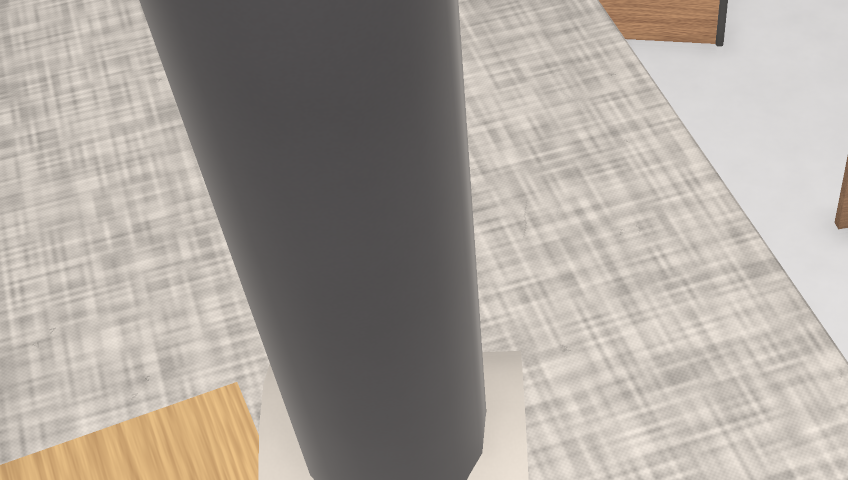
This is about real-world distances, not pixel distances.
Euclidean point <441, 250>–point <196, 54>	3.1 inches
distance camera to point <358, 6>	8.0 inches
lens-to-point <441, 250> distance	10.8 inches
